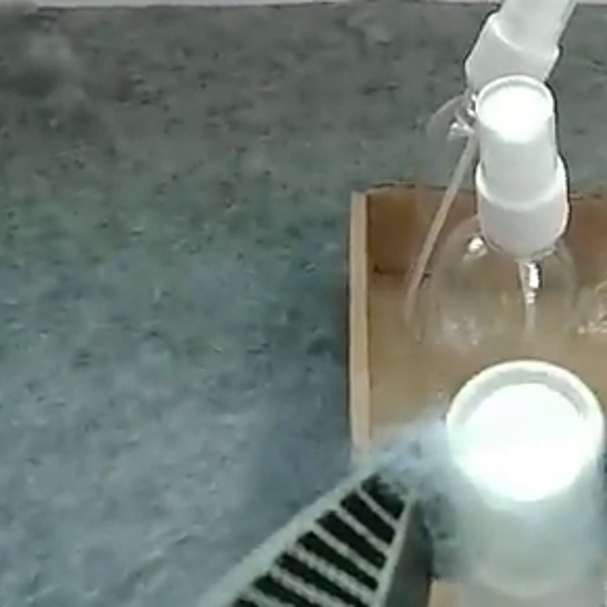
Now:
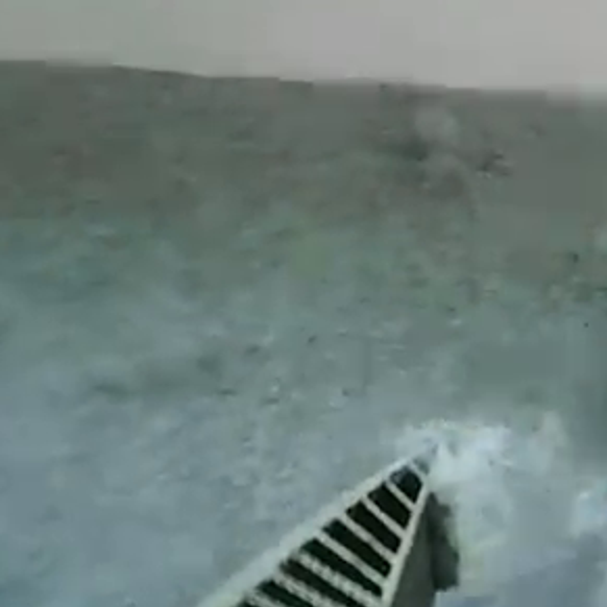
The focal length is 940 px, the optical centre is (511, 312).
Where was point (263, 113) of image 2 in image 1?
out of view
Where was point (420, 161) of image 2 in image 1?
[41, 97]
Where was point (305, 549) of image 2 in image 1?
on the gripper
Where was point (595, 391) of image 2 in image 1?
[257, 325]
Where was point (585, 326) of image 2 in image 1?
[242, 259]
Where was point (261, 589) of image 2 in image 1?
on the gripper
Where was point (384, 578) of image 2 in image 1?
on the gripper
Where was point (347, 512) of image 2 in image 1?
on the gripper
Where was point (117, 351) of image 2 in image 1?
out of view
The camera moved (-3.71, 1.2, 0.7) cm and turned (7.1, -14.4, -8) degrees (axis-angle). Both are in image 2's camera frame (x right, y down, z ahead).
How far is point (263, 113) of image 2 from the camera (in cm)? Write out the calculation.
In image 1: out of view, so can't triangulate
Depth ≈ 44.6 cm
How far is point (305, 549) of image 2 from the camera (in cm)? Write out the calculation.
In image 1: it moves with the camera, so can't triangulate
Depth ≈ 10.5 cm
